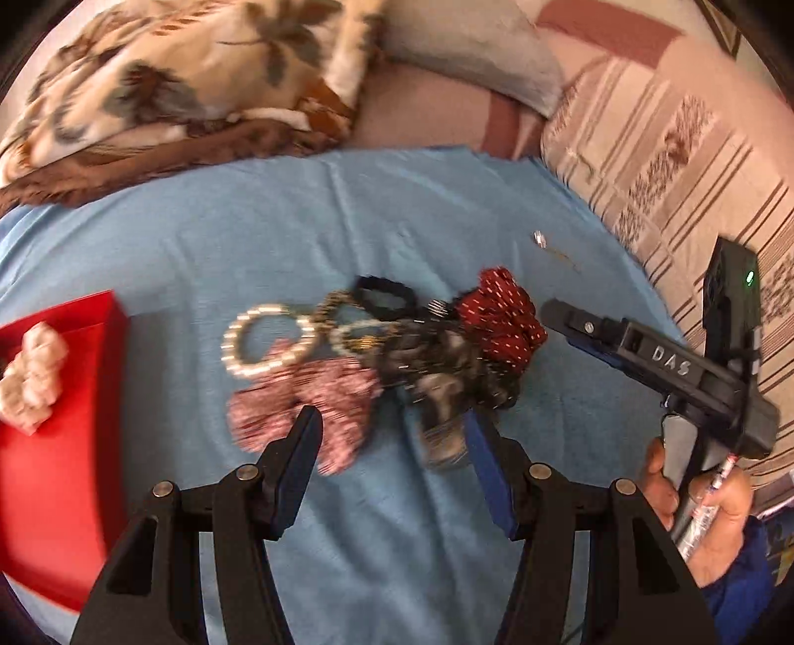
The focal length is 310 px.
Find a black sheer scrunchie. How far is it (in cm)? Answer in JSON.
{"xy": [367, 283], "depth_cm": 24.0}
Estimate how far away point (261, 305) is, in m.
0.22
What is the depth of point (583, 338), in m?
0.16
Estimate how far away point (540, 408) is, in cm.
22.1
